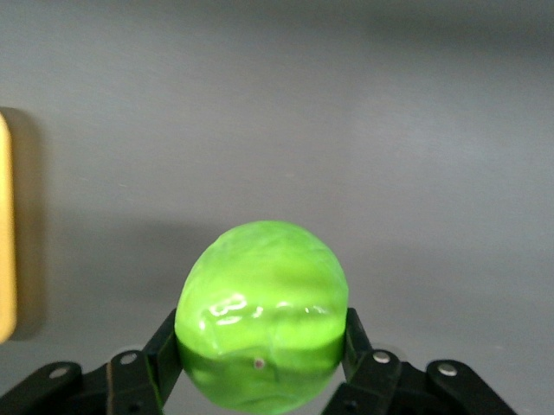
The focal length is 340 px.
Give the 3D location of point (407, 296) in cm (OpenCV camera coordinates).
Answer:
(14.2, 9.8, 37.1)

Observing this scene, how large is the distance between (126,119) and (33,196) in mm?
136

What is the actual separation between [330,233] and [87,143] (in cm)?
27.5

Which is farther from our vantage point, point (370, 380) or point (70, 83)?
point (70, 83)

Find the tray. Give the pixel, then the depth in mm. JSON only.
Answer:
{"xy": [4, 225], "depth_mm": 340}

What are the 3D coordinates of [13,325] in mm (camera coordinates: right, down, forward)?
(-299, 131, 373)

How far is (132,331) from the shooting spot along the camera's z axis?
15.16 inches

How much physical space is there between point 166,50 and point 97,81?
79mm

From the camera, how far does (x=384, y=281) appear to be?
369mm

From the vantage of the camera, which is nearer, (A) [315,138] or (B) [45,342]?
(A) [315,138]

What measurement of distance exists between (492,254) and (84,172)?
0.451 m

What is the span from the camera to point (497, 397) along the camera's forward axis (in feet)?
0.300

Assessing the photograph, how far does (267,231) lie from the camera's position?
0.529ft

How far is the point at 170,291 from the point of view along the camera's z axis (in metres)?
0.376

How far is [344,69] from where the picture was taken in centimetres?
33.4

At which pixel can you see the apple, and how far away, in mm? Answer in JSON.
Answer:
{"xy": [260, 311], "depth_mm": 129}

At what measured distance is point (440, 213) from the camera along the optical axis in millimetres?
355

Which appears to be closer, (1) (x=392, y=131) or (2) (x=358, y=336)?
(2) (x=358, y=336)

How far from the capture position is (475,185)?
35.0 cm
